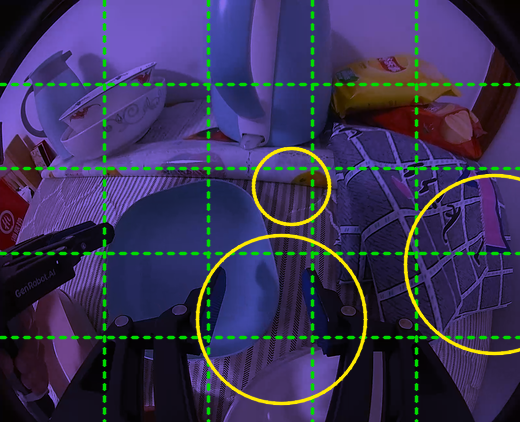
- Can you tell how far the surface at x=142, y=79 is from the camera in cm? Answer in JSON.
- {"answer_cm": 18.2}
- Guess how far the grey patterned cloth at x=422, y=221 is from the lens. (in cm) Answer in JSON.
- {"answer_cm": 11.7}
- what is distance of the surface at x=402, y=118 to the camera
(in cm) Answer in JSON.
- {"answer_cm": 17.7}
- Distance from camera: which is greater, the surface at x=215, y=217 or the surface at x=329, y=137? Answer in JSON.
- {"answer": "surface at x=329, y=137"}
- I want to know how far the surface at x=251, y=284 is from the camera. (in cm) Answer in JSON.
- {"answer_cm": 14.2}
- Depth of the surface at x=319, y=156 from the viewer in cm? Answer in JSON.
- {"answer_cm": 17.7}
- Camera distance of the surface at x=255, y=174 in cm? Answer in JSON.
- {"answer_cm": 18.6}
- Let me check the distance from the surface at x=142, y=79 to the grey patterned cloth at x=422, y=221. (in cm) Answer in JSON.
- {"answer_cm": 35.0}
